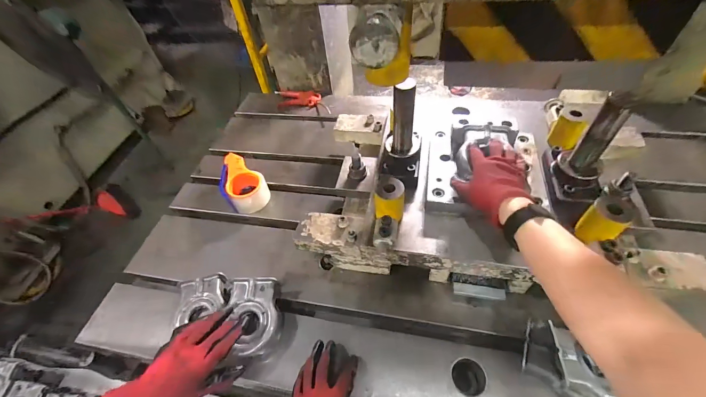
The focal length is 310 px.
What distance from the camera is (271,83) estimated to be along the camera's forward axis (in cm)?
132.9

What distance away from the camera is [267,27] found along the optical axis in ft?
2.934

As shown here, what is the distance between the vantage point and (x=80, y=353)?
0.571 metres

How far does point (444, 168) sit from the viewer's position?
593 millimetres

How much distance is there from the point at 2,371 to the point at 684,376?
1.407 meters

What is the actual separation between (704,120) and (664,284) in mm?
720

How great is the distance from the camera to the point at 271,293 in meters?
0.543

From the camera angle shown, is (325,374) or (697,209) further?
(697,209)

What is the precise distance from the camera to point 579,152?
1.703 feet

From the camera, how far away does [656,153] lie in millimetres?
722

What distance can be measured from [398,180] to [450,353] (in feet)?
0.967

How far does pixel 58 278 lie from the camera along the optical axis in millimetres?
2124

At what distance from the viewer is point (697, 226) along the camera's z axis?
61.6 cm

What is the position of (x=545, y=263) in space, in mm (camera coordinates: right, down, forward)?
(218, 74, 350)

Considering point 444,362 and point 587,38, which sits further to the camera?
point 444,362

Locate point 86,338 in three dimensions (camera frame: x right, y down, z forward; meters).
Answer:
(-0.502, 0.263, 0.581)

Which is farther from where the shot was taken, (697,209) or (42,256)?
(42,256)

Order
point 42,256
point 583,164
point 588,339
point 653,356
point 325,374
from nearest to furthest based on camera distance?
point 653,356 < point 588,339 < point 325,374 < point 583,164 < point 42,256

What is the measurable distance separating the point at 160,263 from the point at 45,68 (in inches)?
90.06

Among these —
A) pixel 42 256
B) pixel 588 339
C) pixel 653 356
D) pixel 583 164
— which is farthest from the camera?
pixel 42 256

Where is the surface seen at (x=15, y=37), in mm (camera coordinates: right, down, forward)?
(-2033, -969, 1863)

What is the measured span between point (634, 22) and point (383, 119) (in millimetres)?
510

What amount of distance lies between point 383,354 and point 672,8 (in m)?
0.540
